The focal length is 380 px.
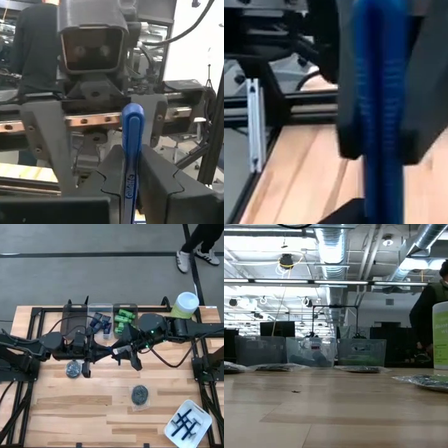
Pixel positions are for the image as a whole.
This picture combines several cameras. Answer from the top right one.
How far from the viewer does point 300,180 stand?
0.602 m

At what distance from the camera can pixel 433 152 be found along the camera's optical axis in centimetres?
56.9

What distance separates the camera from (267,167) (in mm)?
644

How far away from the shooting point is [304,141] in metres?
0.671

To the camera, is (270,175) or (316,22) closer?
(316,22)

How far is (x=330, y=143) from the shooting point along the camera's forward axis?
25.60 inches

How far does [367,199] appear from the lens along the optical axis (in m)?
0.090

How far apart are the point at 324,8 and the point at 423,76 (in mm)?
63

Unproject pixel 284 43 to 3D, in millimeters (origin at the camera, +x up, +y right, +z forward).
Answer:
(30, -22, 175)

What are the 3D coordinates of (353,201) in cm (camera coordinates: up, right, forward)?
(-2.4, 0.5, 9.9)

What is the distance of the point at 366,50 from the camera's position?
78 mm

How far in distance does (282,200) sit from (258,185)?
6.0 centimetres

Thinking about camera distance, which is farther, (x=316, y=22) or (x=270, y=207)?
(x=270, y=207)

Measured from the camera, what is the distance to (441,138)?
1.921 ft

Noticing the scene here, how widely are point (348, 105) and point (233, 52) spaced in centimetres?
10.1

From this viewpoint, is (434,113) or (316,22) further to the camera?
(316,22)

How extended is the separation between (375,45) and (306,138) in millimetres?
603
